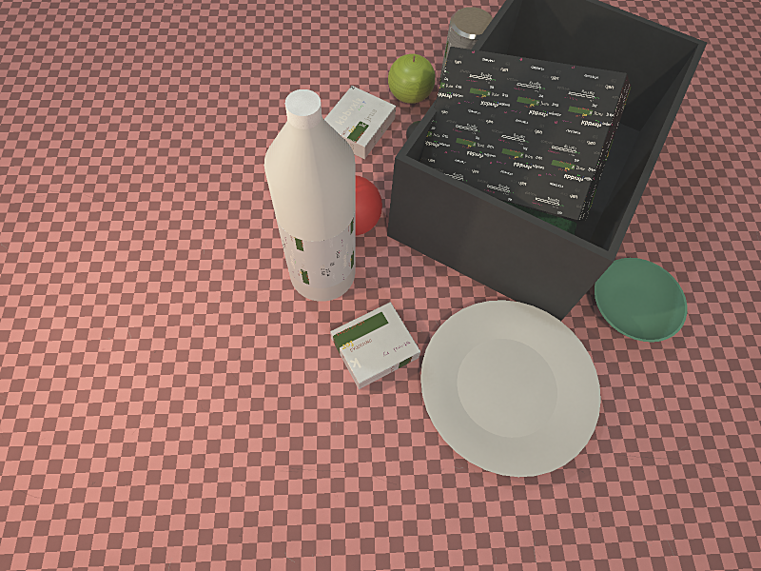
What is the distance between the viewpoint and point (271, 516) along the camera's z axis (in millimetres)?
612

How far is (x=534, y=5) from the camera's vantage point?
796mm

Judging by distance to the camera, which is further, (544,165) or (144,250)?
(144,250)

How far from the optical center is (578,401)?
669 mm

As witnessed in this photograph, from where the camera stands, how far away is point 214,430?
0.649 m

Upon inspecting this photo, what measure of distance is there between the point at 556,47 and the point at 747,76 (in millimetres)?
376

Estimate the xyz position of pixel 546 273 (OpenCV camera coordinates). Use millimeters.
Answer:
(196, -14, 652)

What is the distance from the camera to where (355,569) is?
592mm

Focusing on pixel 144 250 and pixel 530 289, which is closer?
pixel 530 289

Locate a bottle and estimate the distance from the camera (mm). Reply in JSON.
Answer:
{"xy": [313, 199], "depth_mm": 519}

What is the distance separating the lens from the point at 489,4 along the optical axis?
0.995m

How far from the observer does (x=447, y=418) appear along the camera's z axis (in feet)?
2.142

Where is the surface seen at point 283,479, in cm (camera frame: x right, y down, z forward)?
(-11.0, 22.0, 62.9)

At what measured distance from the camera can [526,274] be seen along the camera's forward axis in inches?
26.59

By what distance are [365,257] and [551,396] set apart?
29.9cm

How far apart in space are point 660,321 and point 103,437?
706mm

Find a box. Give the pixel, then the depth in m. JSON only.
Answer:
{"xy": [375, 344], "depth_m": 0.675}

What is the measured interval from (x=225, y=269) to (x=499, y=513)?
1.496ft

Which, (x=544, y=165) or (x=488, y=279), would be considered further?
(x=488, y=279)
